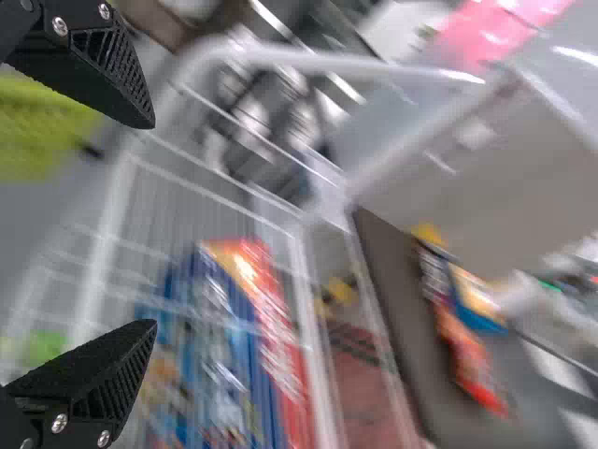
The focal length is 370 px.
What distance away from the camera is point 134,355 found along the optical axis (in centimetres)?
13.6

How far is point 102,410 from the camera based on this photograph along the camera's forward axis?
114mm

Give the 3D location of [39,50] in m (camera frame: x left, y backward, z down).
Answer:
(0.077, -0.107, -0.050)

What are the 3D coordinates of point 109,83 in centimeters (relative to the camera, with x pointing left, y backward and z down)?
(6.6, -12.4, -4.7)

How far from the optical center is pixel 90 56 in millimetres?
114

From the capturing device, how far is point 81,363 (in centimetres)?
11.8

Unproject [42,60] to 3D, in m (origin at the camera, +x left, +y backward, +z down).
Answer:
(0.079, -0.111, -0.050)

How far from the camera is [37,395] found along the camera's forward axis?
99 millimetres

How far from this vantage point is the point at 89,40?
11.4 centimetres

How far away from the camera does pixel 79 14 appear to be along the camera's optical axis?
0.356ft

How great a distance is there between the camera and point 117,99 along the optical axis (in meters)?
0.13

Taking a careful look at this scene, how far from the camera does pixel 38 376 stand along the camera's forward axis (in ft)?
0.35
